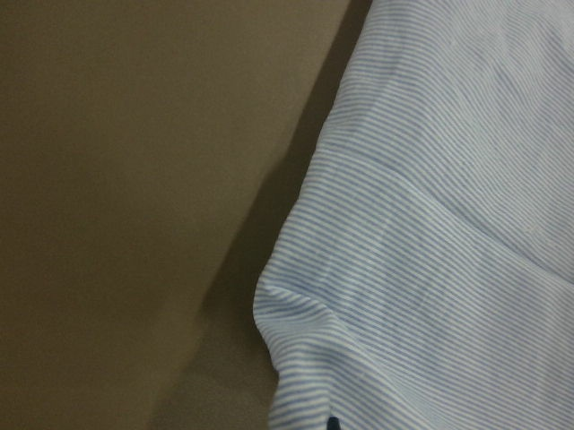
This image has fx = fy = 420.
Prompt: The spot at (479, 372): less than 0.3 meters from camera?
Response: yes

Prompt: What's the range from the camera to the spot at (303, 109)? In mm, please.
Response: 193 millimeters

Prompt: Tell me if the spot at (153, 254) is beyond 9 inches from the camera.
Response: no

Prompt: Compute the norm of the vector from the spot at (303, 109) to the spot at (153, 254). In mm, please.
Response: 93 millimeters

